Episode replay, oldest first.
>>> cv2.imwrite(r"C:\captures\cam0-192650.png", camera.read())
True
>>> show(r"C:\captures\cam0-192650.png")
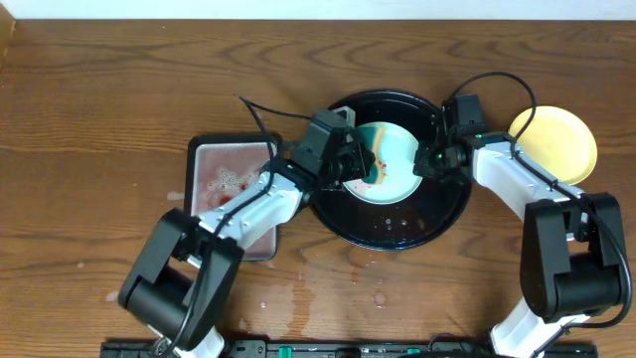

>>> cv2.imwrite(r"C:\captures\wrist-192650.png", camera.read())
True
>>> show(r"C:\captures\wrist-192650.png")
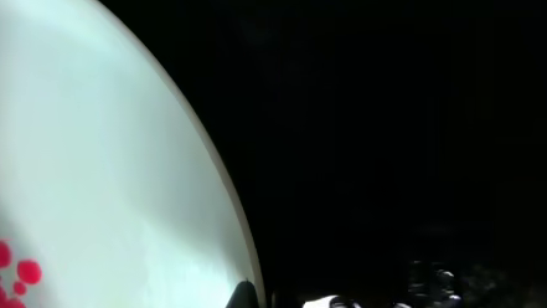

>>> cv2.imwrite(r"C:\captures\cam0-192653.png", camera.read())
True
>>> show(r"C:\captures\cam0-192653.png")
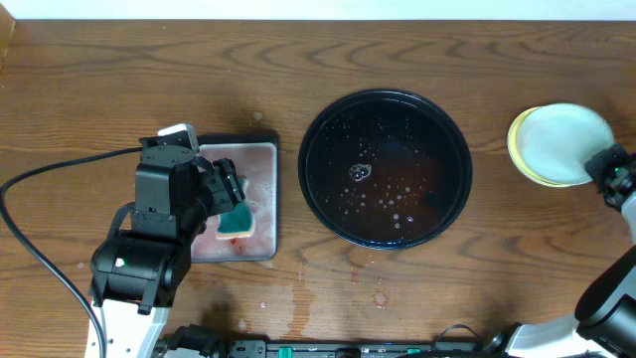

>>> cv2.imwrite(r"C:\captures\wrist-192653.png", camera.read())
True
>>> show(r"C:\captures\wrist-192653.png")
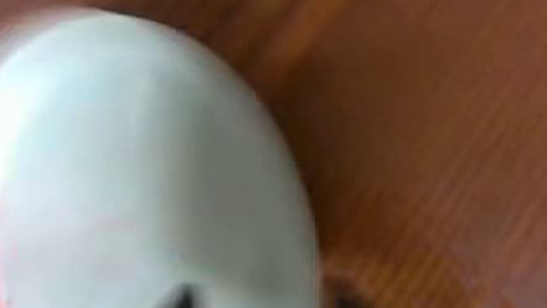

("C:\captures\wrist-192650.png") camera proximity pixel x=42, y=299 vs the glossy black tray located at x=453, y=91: glossy black tray located at x=453, y=91
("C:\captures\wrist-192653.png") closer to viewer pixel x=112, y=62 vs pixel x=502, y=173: pixel x=502, y=173
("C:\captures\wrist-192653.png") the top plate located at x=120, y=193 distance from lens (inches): 7
